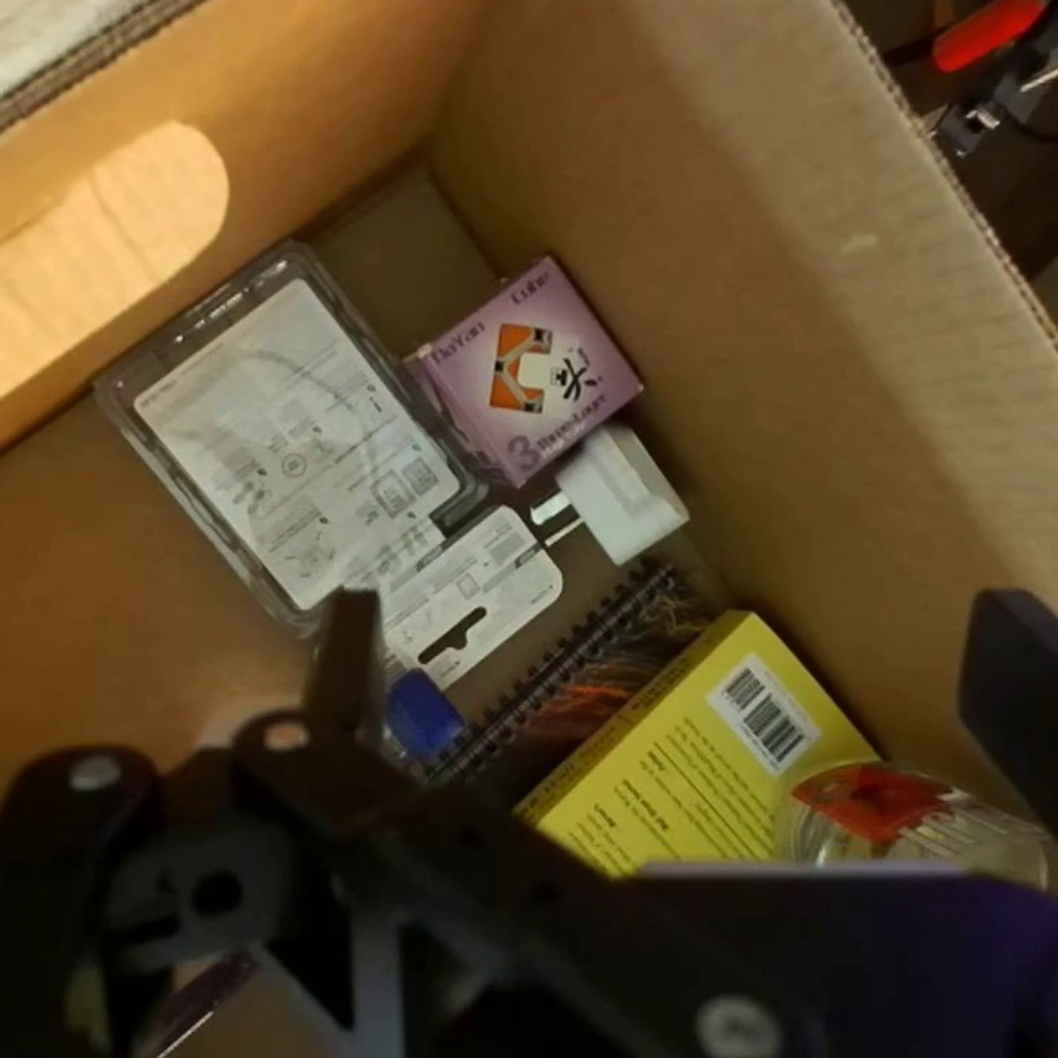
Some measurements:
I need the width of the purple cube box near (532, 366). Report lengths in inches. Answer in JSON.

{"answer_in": 2.6}

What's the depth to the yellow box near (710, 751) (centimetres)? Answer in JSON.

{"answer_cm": 43.0}

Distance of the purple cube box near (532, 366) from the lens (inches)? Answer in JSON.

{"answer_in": 15.3}

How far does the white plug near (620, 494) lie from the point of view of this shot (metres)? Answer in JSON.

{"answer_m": 0.403}

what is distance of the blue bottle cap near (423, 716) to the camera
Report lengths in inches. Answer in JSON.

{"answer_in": 15.6}

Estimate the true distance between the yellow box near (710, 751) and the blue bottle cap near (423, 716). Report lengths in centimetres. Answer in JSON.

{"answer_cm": 12.0}

